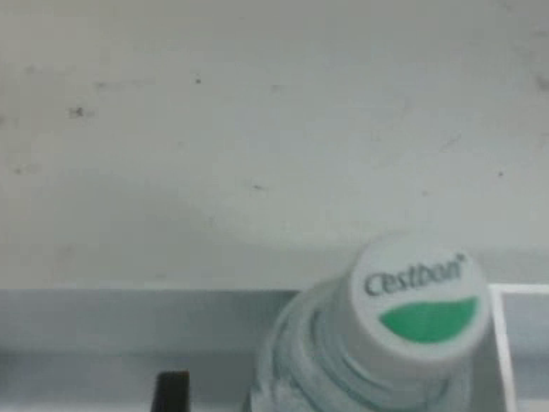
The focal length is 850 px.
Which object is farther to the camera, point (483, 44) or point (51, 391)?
point (483, 44)

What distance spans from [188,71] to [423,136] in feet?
0.40

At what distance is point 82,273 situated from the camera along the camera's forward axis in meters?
0.38

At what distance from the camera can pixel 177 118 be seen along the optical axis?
0.42 meters

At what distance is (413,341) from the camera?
8.17 inches

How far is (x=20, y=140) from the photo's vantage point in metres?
0.40

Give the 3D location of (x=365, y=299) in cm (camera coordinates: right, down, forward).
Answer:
(2.2, 2.3, 21.0)

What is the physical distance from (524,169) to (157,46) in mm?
190

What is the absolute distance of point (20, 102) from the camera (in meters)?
0.41

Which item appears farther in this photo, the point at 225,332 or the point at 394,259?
the point at 225,332

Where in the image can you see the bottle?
(371,385)

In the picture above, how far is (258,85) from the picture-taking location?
429 millimetres

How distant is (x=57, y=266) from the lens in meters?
0.38

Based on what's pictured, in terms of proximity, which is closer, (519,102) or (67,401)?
(67,401)

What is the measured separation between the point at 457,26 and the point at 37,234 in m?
0.24

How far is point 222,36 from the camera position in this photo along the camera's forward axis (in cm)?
44.0

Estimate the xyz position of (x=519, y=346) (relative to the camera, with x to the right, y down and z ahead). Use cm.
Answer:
(10.2, 5.9, 36.1)

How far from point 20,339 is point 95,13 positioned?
0.592 feet
